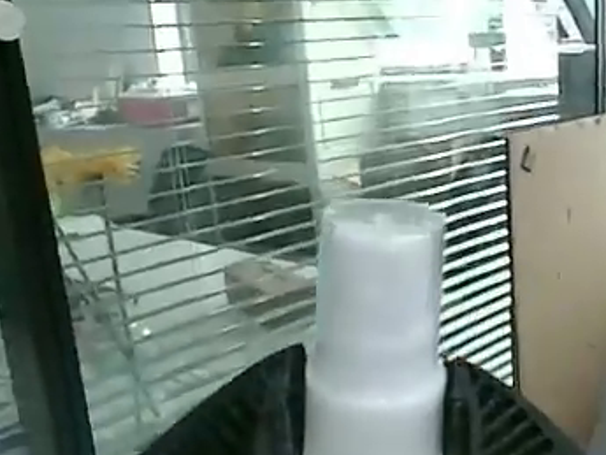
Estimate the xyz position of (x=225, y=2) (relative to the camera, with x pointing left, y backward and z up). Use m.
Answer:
(0.079, -0.851, 0.234)

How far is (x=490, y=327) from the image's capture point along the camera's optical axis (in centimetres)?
123.6

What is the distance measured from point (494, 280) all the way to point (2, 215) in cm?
75.5

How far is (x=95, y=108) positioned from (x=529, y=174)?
688 millimetres

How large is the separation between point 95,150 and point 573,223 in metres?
0.840

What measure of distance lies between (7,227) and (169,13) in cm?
25.7

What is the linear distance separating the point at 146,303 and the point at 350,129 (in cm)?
33.6

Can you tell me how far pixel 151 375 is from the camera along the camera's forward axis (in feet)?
2.752

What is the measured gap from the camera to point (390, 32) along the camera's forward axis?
101.8 centimetres

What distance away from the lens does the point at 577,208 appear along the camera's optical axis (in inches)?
51.32

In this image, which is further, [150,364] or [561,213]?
[561,213]

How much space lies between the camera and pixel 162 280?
0.837 meters

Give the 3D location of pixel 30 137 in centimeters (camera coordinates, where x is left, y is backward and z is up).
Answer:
(23.2, -72.3, 7.7)

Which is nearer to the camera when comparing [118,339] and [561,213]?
[118,339]

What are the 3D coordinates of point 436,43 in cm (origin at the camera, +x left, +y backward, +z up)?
(-18.2, -107.9, 25.3)

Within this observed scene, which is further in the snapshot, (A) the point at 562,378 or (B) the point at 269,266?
(A) the point at 562,378

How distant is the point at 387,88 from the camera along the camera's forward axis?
1027 mm

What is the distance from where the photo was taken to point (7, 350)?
29.35 inches

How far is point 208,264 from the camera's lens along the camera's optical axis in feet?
2.859

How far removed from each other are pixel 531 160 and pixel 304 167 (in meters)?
0.431

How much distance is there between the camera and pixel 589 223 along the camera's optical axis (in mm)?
1337
